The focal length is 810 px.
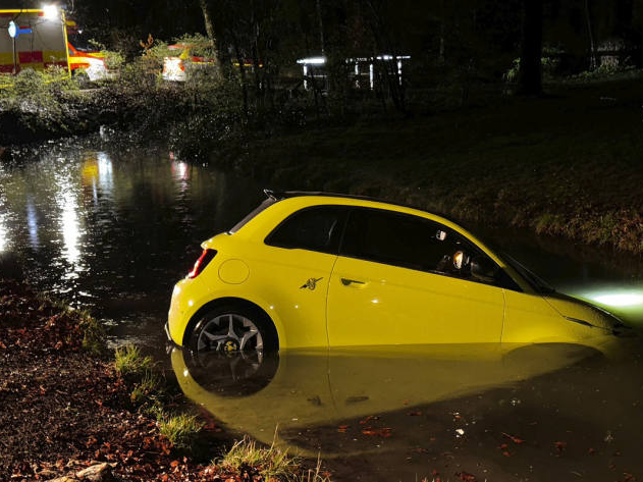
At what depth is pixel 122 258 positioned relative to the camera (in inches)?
481

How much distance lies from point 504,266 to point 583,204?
24.8 feet

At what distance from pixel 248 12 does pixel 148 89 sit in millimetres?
7296

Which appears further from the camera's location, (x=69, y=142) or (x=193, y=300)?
(x=69, y=142)

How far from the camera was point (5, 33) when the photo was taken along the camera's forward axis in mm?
27705

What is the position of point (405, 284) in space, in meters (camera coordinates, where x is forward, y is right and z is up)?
(7.11, 0.73, -0.38)

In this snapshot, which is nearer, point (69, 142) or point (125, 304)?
point (125, 304)

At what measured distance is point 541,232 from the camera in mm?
13779

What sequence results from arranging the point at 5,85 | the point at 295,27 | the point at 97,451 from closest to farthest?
the point at 97,451
the point at 5,85
the point at 295,27

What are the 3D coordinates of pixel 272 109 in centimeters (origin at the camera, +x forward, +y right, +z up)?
(3055, -184, 495)

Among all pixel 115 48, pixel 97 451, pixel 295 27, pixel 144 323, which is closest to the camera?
pixel 97 451

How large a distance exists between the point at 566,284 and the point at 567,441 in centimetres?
508

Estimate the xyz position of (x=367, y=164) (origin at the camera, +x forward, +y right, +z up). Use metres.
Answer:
(21.01, 1.19, 1.98)

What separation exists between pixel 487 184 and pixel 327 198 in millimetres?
9746

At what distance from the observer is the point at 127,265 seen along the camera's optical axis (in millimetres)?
11719

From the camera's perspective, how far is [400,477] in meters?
5.16

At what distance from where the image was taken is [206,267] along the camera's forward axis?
7.22 metres

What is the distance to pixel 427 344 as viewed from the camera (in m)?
7.38

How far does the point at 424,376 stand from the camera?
277 inches

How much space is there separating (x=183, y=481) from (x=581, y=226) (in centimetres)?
1014

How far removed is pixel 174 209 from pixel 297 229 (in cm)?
1014

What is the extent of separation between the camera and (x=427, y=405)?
21.1ft

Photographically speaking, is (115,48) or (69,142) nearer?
(69,142)
